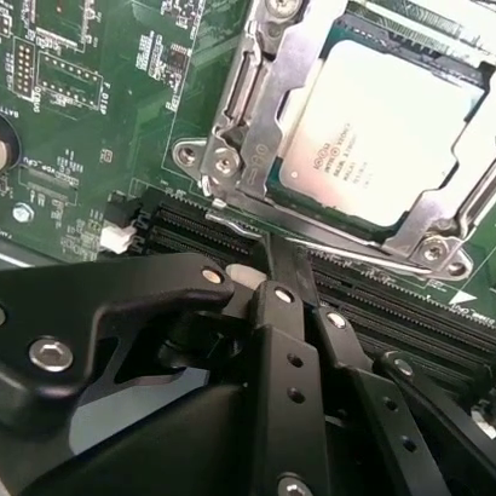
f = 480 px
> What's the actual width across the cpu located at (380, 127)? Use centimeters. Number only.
4.5
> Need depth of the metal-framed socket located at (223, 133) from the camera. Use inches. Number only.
5.5
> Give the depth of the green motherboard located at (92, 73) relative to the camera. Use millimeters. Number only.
143
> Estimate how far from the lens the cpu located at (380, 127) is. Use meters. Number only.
0.128
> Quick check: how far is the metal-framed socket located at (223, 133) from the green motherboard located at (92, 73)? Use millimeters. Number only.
44
